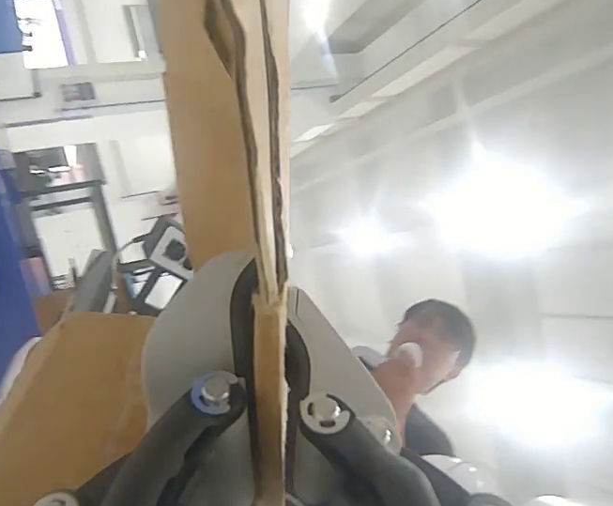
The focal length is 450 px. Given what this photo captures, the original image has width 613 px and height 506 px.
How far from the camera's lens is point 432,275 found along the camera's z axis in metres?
5.405

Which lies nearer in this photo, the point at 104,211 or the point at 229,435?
the point at 229,435

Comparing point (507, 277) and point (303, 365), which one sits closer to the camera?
point (303, 365)

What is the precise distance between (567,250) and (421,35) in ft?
8.739

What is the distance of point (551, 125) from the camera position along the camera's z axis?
13.877 ft

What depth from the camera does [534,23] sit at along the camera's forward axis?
13.932 ft

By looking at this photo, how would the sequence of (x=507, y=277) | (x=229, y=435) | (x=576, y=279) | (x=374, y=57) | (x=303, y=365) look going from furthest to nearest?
(x=374, y=57), (x=507, y=277), (x=576, y=279), (x=303, y=365), (x=229, y=435)

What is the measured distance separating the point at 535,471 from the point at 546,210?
2607 millimetres

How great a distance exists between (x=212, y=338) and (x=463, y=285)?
5301 mm

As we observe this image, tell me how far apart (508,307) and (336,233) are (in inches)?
106.76

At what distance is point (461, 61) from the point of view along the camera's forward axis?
4938 mm

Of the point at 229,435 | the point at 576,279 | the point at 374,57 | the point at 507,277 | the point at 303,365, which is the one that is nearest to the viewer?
the point at 229,435

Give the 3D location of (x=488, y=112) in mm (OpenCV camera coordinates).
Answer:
(1820, -1402, 4750)

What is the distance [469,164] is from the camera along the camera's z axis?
4.965 metres

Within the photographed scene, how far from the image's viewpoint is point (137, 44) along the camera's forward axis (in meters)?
5.971

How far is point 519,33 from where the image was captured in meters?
4.376

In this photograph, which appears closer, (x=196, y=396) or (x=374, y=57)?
(x=196, y=396)

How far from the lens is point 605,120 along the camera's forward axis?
3.855 m

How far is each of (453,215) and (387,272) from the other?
1171 mm

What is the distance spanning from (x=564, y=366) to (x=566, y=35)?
115.52 inches

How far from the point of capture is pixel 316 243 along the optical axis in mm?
7045

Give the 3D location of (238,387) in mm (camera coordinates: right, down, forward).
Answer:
(-13, 27, 88)

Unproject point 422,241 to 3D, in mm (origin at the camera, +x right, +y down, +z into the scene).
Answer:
(1379, -127, 5498)
